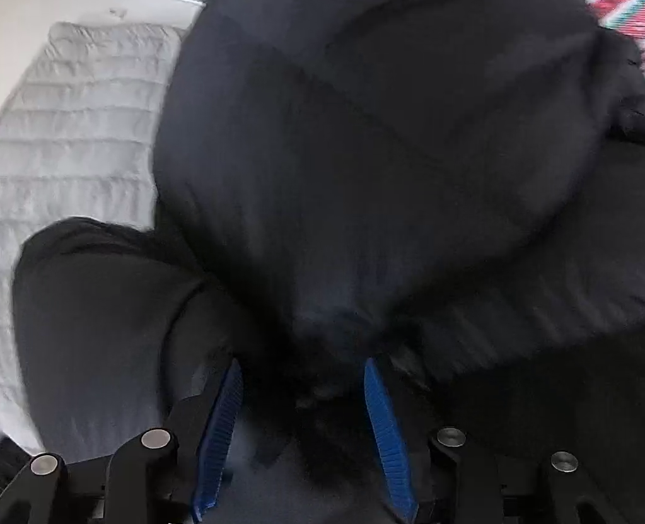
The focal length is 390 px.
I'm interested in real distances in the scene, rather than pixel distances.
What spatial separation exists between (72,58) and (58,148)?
0.429m

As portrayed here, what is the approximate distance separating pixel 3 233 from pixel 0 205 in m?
0.091

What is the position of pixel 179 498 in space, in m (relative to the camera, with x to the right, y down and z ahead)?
(-0.027, 0.046, 0.061)

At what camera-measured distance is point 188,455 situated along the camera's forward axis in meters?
0.074

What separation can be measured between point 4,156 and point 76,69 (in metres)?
0.415

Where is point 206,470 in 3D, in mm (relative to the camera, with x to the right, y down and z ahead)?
(-25, 45, 73)

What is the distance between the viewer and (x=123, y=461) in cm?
6.6

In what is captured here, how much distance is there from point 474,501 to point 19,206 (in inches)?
43.22

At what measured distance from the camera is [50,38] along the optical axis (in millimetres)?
1000

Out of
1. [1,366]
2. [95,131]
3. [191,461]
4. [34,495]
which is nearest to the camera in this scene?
[34,495]

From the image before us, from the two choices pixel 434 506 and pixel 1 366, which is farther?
pixel 1 366

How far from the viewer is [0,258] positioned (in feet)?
2.319

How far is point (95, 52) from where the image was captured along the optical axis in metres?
1.053

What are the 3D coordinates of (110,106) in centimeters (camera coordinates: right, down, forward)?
(-64.6, -47.9, 99.4)

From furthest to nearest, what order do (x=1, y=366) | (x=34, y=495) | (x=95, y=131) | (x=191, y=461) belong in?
1. (x=95, y=131)
2. (x=1, y=366)
3. (x=191, y=461)
4. (x=34, y=495)

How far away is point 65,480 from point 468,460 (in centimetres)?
8.5

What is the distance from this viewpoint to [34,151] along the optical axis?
84.4 cm

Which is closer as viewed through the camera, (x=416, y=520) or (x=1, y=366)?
(x=416, y=520)

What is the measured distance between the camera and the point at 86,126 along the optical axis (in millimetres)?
939

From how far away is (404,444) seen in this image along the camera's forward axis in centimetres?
7.8

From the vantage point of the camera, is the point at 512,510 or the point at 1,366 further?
the point at 1,366

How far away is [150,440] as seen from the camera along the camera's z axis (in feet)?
0.242

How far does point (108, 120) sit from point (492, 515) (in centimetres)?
122.6
